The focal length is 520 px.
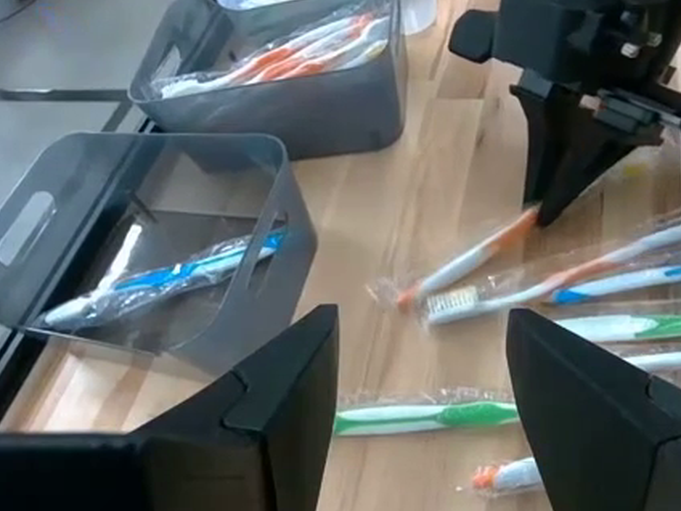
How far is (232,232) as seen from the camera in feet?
1.28

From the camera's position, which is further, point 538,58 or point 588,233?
point 588,233

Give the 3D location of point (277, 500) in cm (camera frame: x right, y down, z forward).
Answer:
(-0.8, 3.1, 6.7)

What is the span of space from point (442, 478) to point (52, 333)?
25.8 cm

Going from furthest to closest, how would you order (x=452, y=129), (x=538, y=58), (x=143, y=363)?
(x=452, y=129) > (x=143, y=363) > (x=538, y=58)

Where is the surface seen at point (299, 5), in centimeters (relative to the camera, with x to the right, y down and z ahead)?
(-3.4, -20.9, 43.5)

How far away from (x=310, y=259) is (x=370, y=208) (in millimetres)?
56

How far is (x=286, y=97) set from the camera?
36.1 cm

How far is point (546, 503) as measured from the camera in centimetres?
23.7

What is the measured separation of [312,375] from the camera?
0.08m

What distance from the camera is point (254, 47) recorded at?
47.6 cm

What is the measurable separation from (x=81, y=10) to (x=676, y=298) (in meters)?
3.30

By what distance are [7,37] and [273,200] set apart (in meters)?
3.36

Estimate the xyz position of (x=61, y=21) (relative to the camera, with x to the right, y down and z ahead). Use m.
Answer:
(-1.478, -1.244, 2.836)

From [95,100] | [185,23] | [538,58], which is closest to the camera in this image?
[538,58]

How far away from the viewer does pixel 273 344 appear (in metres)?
0.09

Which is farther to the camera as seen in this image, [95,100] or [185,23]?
[95,100]

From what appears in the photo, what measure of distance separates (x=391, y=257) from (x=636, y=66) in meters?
0.17

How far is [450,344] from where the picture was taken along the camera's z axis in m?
0.29

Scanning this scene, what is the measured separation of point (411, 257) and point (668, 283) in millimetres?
148

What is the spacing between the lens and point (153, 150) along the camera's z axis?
0.40 m

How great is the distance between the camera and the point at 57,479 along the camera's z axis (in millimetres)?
36

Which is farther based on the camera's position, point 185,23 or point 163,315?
point 185,23
